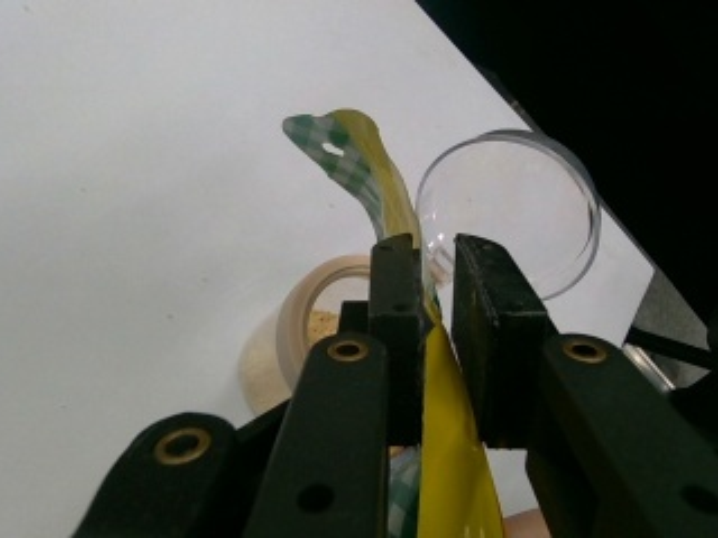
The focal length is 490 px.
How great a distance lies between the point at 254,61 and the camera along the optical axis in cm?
36.7

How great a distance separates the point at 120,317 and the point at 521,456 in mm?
277

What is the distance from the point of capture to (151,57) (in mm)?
333

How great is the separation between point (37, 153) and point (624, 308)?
0.470 meters

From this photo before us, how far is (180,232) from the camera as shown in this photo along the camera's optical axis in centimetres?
29.8

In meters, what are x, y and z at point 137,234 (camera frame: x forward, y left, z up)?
(0.287, 0.127, 0.020)

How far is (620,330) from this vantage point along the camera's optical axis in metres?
0.429

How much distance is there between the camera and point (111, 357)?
25.9 cm

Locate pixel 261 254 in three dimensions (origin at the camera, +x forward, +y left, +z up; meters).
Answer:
(0.314, 0.062, 0.009)

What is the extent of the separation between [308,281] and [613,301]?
34.2 centimetres

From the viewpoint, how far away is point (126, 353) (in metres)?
0.263

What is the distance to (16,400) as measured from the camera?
237 millimetres

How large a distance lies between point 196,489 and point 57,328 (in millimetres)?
241

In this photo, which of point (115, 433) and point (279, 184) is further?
point (279, 184)

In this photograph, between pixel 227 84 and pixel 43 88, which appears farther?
pixel 227 84

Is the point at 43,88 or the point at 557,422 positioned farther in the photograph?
the point at 43,88

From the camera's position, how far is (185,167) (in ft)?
1.030

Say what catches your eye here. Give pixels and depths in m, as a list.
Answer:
- yellow snack bag [447, 442]: 0.084 m
- small bowl [297, 337]: 0.208 m
